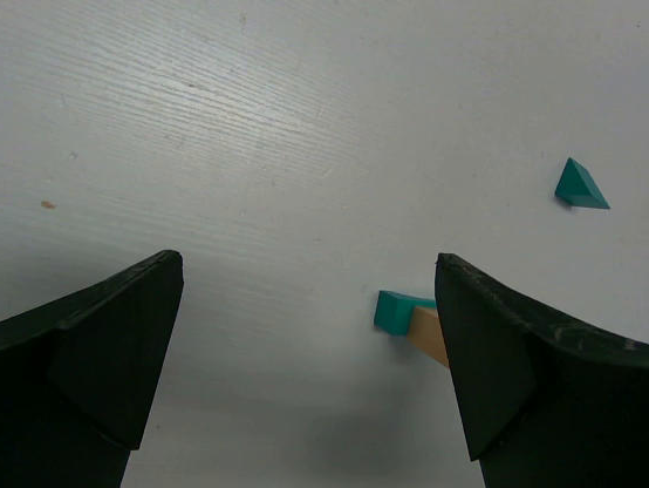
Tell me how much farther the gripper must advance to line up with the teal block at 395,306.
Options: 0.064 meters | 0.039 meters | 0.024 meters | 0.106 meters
0.064 meters

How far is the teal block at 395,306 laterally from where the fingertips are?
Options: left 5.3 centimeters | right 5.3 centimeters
right 5.3 centimeters

